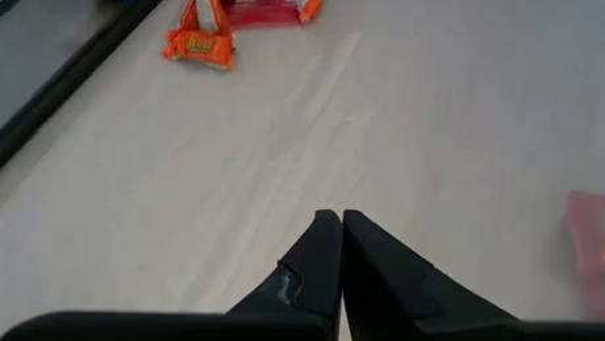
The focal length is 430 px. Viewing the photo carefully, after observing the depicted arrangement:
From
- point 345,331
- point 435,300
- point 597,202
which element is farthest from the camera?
point 597,202

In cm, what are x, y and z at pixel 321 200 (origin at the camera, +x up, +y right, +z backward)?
(-2.7, 1.7, -39.2)

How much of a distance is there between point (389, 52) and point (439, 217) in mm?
196

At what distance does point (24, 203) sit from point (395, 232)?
33.5 cm

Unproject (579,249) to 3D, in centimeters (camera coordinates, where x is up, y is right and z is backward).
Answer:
(-6.7, 23.4, -36.9)

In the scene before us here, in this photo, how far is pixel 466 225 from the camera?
15.24 inches

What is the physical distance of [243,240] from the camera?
0.371 m

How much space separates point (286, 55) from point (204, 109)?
0.111m

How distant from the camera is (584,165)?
1.382ft

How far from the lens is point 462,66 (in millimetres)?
471

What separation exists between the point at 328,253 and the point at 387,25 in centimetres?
46.3

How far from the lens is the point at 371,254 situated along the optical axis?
79 millimetres

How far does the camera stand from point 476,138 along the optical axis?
429 millimetres

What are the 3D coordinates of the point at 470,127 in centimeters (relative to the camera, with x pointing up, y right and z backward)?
(4.4, 16.9, -43.5)

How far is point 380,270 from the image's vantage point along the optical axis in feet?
0.237

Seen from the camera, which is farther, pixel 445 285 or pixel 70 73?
pixel 70 73

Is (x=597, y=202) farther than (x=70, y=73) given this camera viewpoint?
No

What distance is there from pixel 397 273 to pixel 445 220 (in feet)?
1.109

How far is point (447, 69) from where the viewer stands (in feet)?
1.535

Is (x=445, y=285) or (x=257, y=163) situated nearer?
(x=445, y=285)

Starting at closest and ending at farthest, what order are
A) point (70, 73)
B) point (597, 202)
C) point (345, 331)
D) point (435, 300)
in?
point (435, 300) → point (345, 331) → point (597, 202) → point (70, 73)

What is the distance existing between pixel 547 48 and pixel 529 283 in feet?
0.917

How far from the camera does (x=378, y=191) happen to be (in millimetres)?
398
